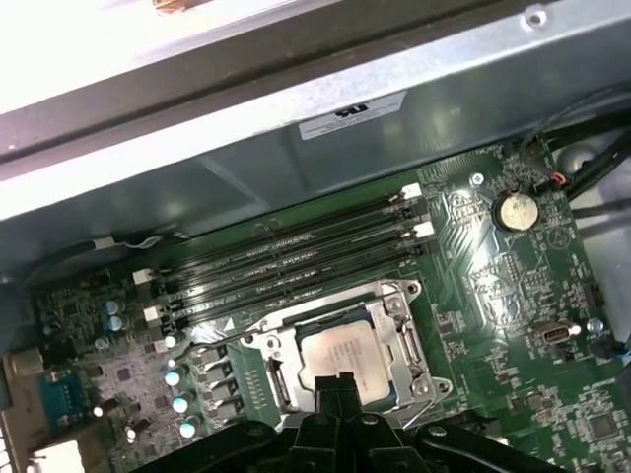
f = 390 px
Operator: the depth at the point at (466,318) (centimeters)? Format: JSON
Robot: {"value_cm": 21}
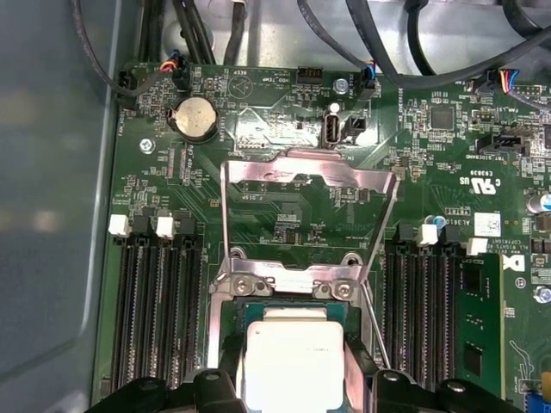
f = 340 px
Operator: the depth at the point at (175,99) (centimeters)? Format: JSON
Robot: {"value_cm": 17}
